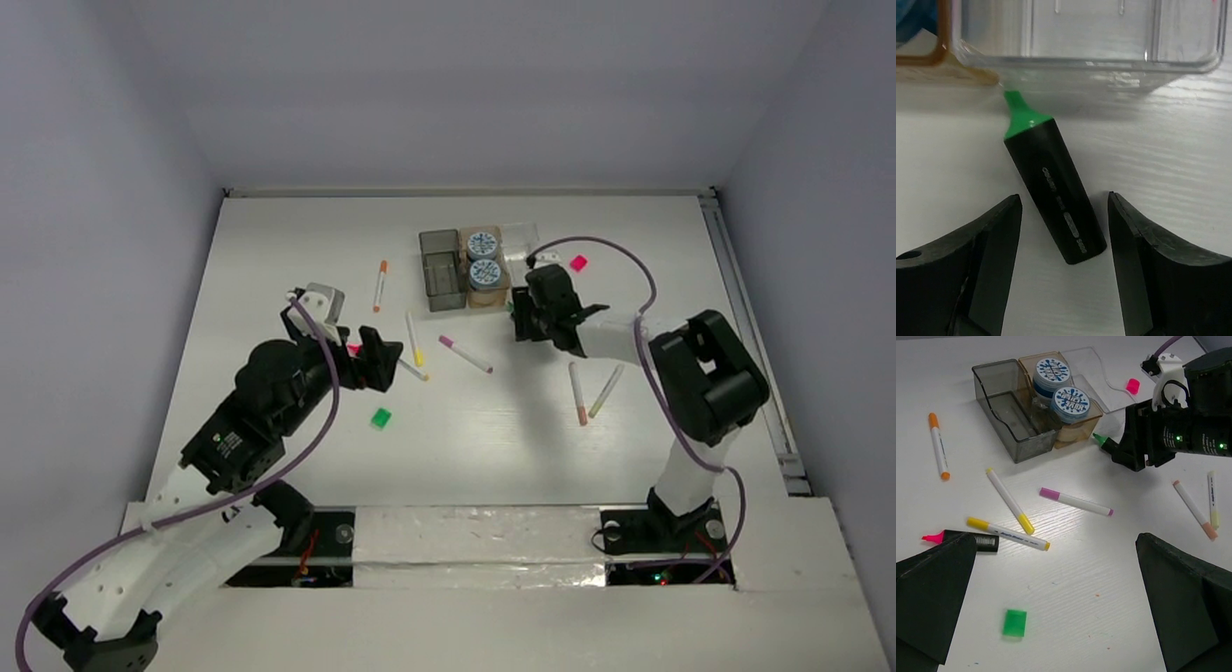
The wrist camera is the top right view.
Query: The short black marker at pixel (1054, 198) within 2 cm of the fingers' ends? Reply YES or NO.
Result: YES
